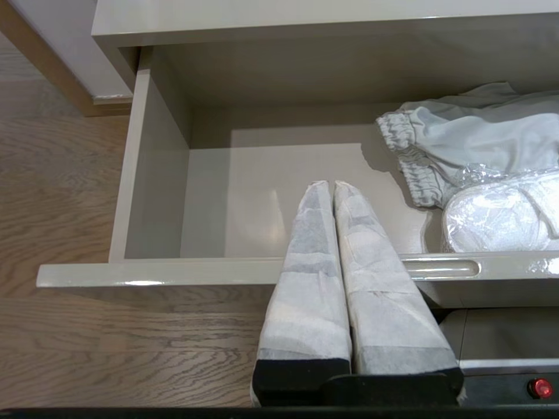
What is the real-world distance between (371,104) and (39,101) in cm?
105.3

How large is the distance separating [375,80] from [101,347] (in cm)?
83.0

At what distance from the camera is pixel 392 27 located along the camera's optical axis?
14.76 inches

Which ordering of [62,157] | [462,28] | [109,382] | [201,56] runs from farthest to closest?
[62,157], [109,382], [201,56], [462,28]

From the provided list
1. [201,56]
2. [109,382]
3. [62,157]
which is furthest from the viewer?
[62,157]

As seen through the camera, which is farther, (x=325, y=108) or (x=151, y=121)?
(x=325, y=108)

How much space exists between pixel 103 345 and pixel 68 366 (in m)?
0.093

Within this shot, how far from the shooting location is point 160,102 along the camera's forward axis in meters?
0.472

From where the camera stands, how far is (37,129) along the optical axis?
3.702 ft

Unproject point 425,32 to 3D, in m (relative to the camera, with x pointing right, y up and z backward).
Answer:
(0.163, 0.197, -0.413)

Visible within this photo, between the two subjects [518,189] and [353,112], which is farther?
[353,112]

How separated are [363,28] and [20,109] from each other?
1.166m

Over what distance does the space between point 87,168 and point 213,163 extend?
2.149 ft

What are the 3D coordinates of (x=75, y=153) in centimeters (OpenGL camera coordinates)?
(-56.9, 15.7, -108.5)

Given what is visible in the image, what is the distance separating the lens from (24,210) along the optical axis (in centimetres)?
103.9

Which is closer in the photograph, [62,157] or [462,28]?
[462,28]

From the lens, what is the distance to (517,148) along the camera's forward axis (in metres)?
0.491

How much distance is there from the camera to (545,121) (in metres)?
0.490

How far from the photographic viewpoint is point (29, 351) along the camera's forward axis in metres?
0.919

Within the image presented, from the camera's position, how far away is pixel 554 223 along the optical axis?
0.440 metres

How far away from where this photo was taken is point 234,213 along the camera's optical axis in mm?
541

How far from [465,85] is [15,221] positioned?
3.640ft

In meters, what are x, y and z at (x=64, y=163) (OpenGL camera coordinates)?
(-0.595, 0.126, -1.076)
